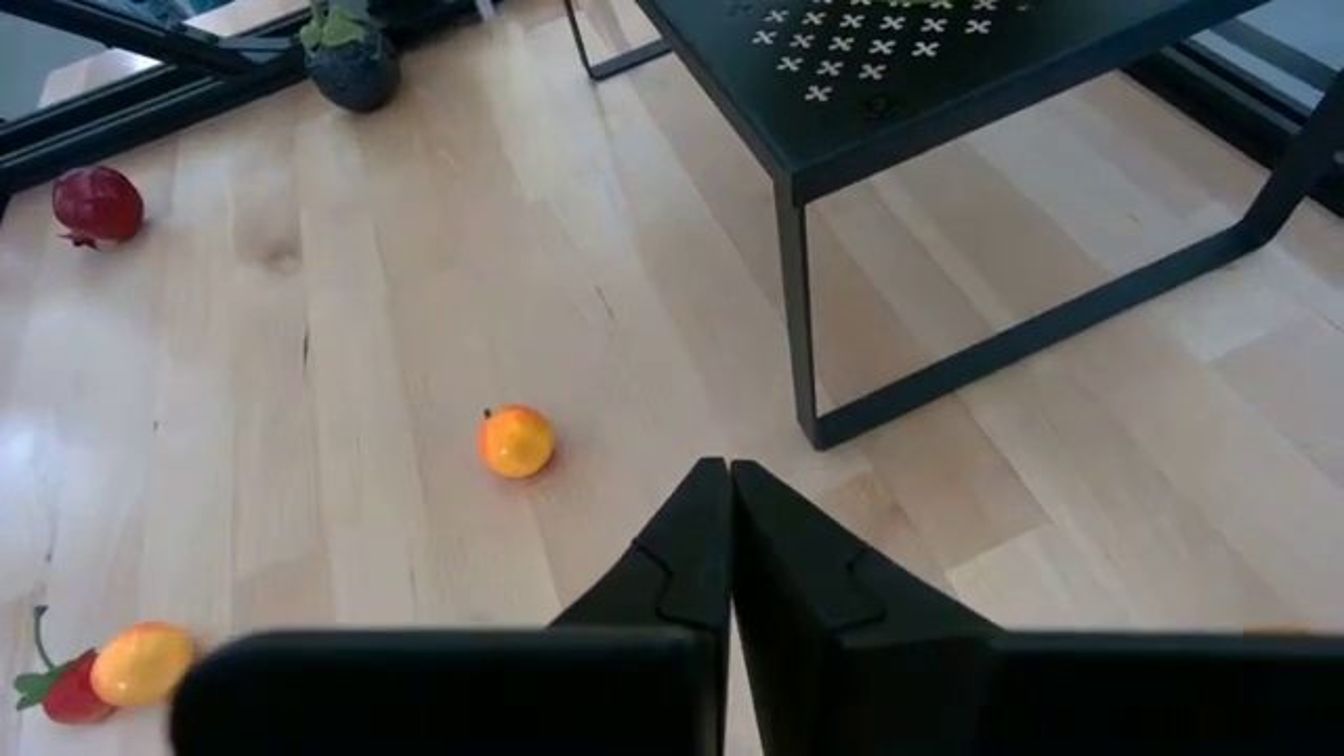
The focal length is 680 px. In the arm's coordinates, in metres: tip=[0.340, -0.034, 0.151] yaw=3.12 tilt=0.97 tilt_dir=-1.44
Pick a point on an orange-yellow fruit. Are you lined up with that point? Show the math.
Orange-yellow fruit: at (141, 662)
Spot straight below the gripper: (795, 680)
Offset right in the image: about -0.255 m
Offset up in the image: about 0.009 m
Image right, in the arm's axes = (cos(yaw), sin(yaw)) = (cos(3.12), sin(3.12)) = (-1.000, 0.022)
Image up, in the arm's axes = (-sin(yaw), cos(yaw)) = (-0.022, -1.000)
Move = offset right * image right + offset up * image up = -0.255 * (-1.000, 0.022) + 0.009 * (-0.022, -1.000) = (0.255, -0.015) m
New position = tip + move = (0.340, -0.034) + (0.255, -0.015) = (0.595, -0.049) m
Length of the move = sqrt(0.255^2 + (-0.015)^2) = 0.255 m
Lined up (within 0.02 m)? 0.255 >= 0.02, so no
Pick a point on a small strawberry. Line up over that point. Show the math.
Small strawberry: at (57, 689)
Spot straight below the gripper: (795, 680)
Offset right in the image: about -0.296 m
Offset up in the image: about 0.002 m
Image right, in the arm's axes = (cos(yaw), sin(yaw)) = (cos(3.12), sin(3.12)) = (-1.000, 0.022)
Image up, in the arm's axes = (-sin(yaw), cos(yaw)) = (-0.022, -1.000)
Move = offset right * image right + offset up * image up = -0.296 * (-1.000, 0.022) + 0.002 * (-0.022, -1.000) = (0.296, -0.009) m
New position = tip + move = (0.340, -0.034) + (0.296, -0.009) = (0.636, -0.043) m
Length of the move = sqrt(0.296^2 + (-0.009)^2) = 0.296 m
Lined up to begin with (within 0.02 m)? 0.296 >= 0.02, so no
